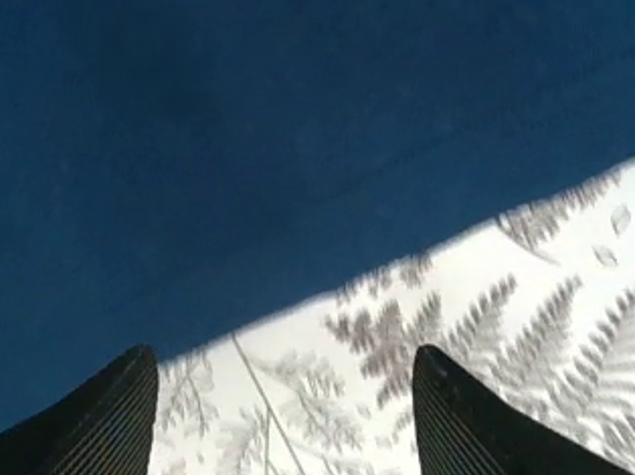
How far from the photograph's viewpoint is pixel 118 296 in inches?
8.54

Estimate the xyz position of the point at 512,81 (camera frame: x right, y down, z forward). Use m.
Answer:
(0.044, -0.035, 0.181)

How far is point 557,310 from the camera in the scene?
22.6 centimetres

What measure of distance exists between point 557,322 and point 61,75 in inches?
5.86

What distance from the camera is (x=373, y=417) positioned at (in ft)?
0.832

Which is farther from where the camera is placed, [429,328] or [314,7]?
[429,328]

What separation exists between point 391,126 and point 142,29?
0.198ft

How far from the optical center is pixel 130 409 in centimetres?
12.0

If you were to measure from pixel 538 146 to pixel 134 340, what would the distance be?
123 mm

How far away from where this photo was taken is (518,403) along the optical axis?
0.250 m

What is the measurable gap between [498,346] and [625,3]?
0.343 feet

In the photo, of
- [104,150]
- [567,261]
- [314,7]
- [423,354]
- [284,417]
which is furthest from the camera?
[284,417]

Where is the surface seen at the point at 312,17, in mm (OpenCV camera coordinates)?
(-1, -47, 171)

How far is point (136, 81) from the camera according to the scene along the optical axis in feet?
0.586

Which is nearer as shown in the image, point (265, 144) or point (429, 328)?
point (265, 144)

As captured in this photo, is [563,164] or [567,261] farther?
[567,261]

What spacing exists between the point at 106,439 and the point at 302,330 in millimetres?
127

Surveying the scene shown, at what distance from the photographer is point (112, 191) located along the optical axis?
19.6cm

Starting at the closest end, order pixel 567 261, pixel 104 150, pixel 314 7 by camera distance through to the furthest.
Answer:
pixel 314 7
pixel 104 150
pixel 567 261

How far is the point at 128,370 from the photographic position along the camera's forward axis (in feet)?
0.416

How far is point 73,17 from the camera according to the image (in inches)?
6.67

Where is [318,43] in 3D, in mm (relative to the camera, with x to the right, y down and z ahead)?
(0, -42, 174)

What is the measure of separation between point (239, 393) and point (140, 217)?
0.074 metres
